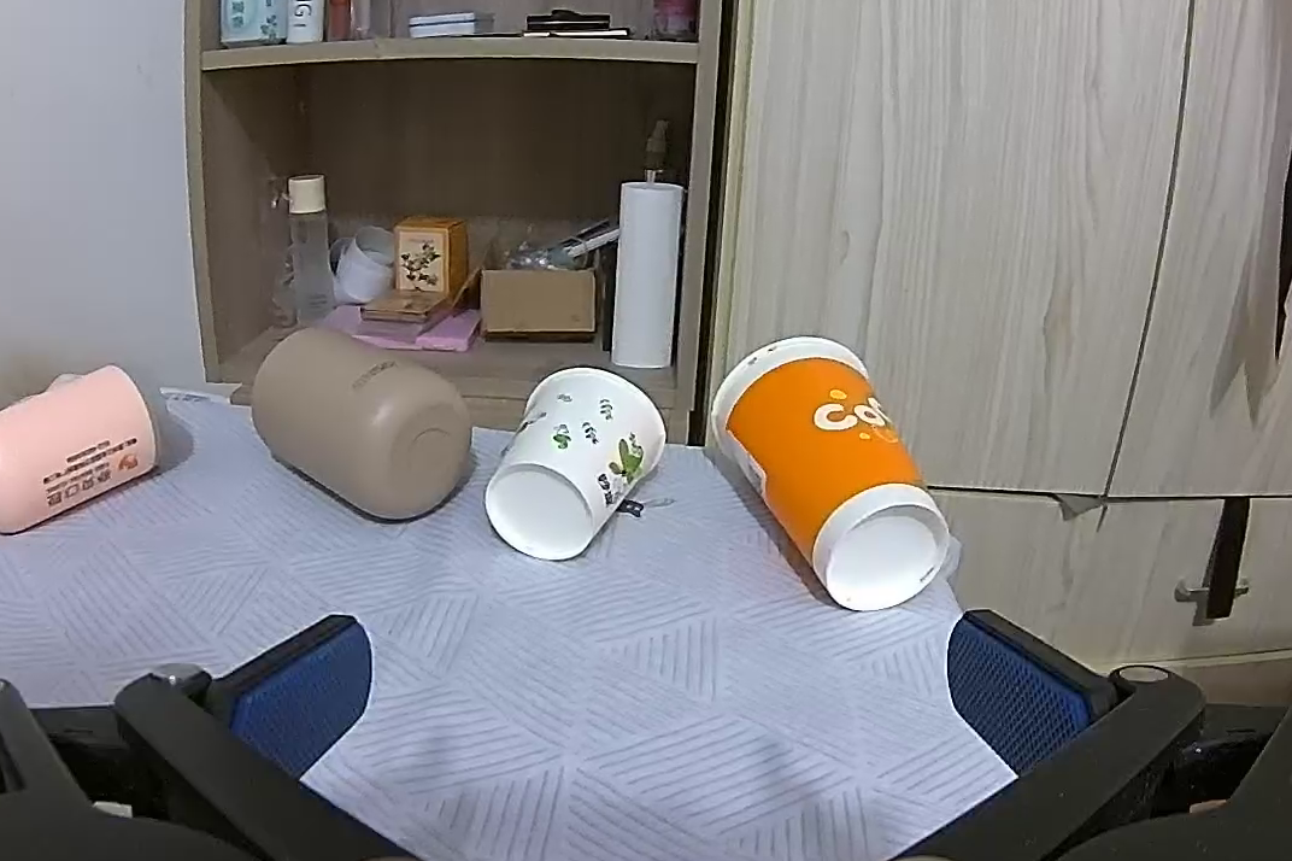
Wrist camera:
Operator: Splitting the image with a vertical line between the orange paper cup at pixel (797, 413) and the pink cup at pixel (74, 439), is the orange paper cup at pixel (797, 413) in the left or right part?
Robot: Right.
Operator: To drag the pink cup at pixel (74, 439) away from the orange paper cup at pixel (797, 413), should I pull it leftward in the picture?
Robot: Yes.
